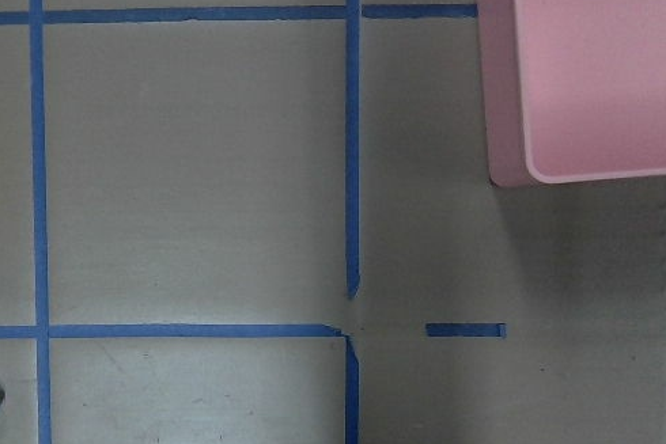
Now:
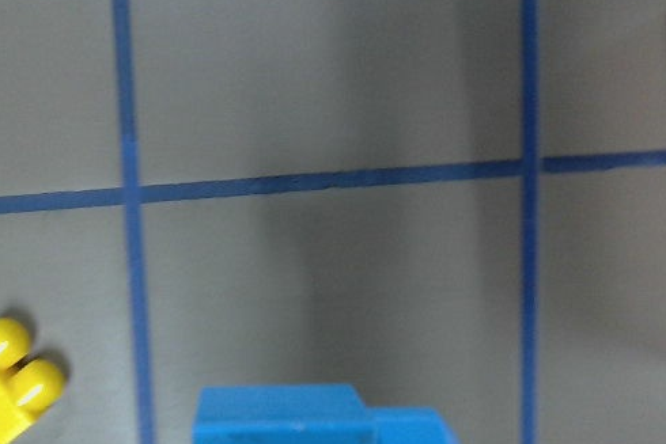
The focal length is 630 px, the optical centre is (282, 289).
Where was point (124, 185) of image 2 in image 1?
[31, 9]
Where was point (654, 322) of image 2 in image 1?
[453, 146]
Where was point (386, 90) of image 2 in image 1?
out of view
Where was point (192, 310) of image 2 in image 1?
[79, 111]
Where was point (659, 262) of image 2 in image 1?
[458, 96]
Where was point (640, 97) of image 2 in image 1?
out of view
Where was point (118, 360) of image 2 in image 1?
[20, 148]
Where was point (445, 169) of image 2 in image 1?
[284, 9]
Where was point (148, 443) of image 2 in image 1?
[39, 217]
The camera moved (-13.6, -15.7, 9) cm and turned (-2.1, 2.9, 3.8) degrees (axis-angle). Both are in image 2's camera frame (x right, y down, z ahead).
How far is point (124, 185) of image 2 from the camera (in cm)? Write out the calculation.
Same point in image 1: (31, 9)
Lens distortion: small
Without the rotation = (31, 9) rotated by (2.1, -2.9, -3.8) degrees = (-31, -7)
Shift in y = -7 - 185 = -192 px
Pixels from centre = -7 - 289 = -296 px
Depth = (focal length × move down - pixels from centre × move ahead) / shift = (630 × (-15.7) - (-296) × 9) / (-192) = (-9891 - (-2664)) / (-192) = -7227 / (-192) = 37.6 cm
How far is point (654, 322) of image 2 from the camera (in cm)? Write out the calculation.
Same point in image 1: (453, 146)
Lens distortion: small
Without the rotation = (453, 146) rotated by (2.1, -2.9, -3.8) degrees = (410, 113)
Shift in x = 410 - 654 = -244 px
Pixels from centre = 410 - 282 = 128 px
Depth = (focal length × move right - pixels from centre × move ahead) / shift = (630 × (-13.6) - 128 × 9) / (-244) = (-8568 - 1152) / (-244) = -9720 / (-244) = 39.8 cm
